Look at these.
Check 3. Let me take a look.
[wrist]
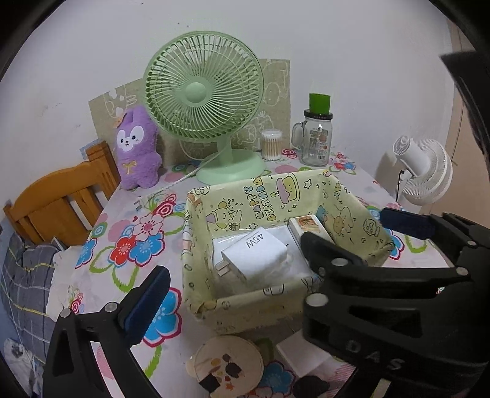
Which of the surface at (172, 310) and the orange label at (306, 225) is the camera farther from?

orange label at (306, 225)

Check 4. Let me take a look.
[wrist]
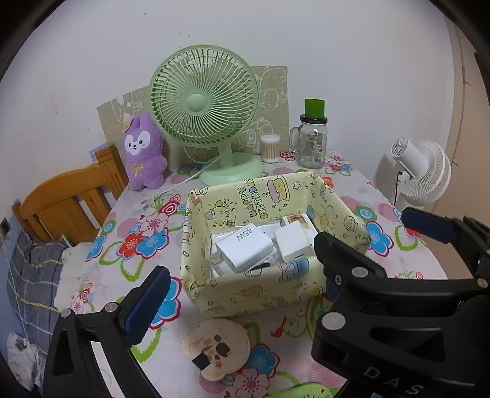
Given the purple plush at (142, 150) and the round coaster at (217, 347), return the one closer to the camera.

round coaster

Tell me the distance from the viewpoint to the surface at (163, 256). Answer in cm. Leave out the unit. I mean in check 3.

27.6

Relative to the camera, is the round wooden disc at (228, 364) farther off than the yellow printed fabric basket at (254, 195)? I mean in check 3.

no

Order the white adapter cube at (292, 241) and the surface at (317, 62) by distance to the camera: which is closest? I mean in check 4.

white adapter cube at (292, 241)

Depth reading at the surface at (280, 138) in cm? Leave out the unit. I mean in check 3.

46.2

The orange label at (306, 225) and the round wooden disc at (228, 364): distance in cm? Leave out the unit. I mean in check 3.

21.0

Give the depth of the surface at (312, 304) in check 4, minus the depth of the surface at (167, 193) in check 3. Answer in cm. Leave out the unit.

-19.8

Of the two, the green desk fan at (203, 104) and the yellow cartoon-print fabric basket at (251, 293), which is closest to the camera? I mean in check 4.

yellow cartoon-print fabric basket

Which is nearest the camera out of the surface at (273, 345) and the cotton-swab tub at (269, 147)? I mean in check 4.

surface at (273, 345)

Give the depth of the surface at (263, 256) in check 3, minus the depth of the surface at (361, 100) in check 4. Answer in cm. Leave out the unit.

-29.9

